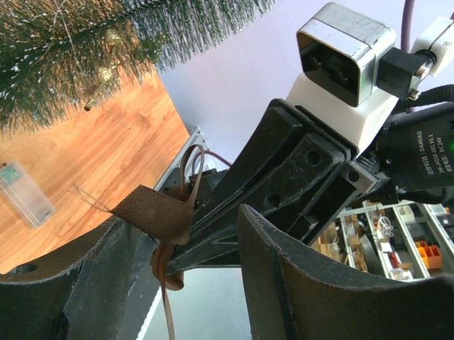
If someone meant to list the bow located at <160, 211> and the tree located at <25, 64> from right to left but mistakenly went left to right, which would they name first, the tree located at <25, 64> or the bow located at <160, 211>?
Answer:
The tree.
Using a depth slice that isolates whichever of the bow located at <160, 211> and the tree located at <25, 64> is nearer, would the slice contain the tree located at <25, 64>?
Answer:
No.
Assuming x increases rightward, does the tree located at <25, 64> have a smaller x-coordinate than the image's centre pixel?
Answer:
Yes.
